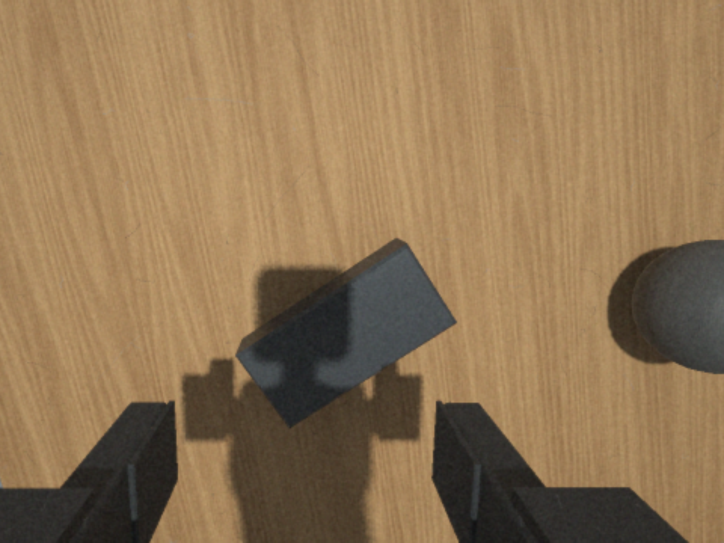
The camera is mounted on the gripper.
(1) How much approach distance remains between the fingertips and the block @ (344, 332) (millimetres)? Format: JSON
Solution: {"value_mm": 84}
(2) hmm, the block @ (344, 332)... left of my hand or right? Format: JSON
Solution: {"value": "right"}
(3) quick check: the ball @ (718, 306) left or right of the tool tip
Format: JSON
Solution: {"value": "right"}
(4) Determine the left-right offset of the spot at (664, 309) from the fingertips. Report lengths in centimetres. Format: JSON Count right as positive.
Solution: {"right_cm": 14.6}
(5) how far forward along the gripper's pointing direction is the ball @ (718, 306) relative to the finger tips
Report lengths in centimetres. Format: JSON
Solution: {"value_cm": 6.1}
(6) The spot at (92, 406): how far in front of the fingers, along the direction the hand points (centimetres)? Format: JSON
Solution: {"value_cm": 11.0}
